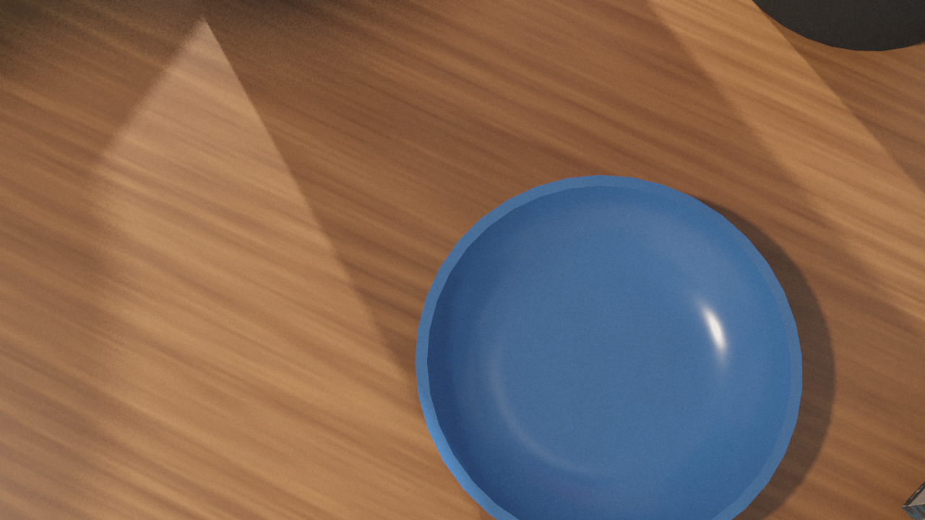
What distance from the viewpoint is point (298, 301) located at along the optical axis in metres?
0.32

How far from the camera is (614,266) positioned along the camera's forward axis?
0.33 m

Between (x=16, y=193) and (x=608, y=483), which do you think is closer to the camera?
(x=608, y=483)

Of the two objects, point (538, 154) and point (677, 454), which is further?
point (538, 154)

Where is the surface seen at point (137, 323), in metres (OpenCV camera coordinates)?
(-0.089, 0.017, 0.322)

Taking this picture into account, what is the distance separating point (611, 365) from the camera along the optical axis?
31.8 cm

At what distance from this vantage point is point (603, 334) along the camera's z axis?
321 millimetres

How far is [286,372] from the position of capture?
319 mm

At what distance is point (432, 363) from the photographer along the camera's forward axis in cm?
30.3

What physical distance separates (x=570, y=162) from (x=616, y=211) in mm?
25

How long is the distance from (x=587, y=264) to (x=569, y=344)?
0.02 m

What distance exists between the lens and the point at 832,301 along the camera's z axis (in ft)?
1.08

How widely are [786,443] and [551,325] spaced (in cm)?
6.8

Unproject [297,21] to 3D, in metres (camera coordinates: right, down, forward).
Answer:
(-0.048, -0.070, 0.345)

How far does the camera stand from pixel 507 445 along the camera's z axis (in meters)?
0.31

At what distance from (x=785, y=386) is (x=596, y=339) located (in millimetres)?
51

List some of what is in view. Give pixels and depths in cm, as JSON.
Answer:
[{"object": "bowl", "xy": [608, 357], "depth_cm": 31.9}]
